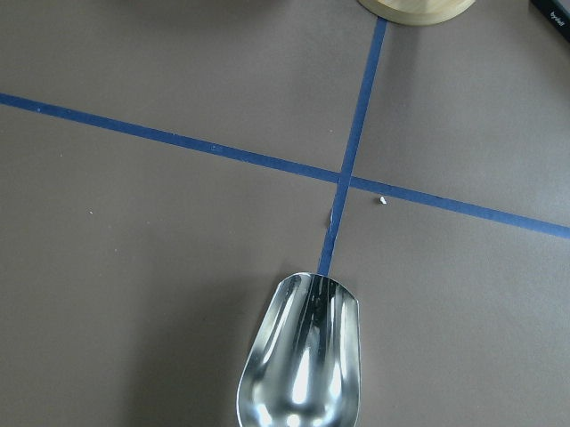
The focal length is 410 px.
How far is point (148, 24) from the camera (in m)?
0.385
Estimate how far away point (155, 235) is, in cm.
37.0
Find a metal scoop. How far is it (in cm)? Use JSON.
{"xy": [299, 382], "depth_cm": 33.5}
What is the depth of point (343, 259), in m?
0.371
